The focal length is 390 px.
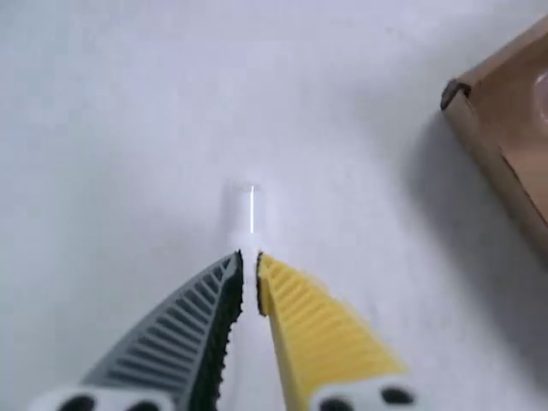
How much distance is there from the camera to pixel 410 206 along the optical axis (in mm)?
199

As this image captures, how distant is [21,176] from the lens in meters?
0.27

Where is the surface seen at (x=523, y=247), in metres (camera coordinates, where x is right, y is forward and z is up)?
(0.121, 0.189, -0.020)

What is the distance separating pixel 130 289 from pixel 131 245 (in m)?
0.03

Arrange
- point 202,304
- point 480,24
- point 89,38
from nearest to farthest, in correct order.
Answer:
point 202,304
point 480,24
point 89,38

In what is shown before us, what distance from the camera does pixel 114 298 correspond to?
0.821ft

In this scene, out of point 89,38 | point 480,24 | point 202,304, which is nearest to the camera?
point 202,304

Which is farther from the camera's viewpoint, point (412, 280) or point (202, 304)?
point (412, 280)

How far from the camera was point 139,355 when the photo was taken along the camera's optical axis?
0.290ft

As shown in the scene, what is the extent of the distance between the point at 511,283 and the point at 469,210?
0.04m

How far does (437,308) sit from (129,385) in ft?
0.54

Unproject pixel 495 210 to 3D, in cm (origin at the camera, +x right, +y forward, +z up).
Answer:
(10.8, 19.0, -0.1)

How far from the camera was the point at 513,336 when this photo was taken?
0.19 meters

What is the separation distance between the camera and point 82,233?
25.5 cm

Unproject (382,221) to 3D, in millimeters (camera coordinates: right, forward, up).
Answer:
(56, 203, -7)

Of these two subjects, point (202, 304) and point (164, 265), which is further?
point (164, 265)

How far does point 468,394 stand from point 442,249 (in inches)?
2.97

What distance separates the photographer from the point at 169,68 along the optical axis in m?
0.23

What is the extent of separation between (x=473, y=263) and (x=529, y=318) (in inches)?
1.48

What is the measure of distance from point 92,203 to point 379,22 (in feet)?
0.66

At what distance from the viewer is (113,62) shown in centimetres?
24.1

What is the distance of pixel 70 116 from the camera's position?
0.829 ft

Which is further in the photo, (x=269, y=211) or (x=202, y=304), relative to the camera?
(x=269, y=211)
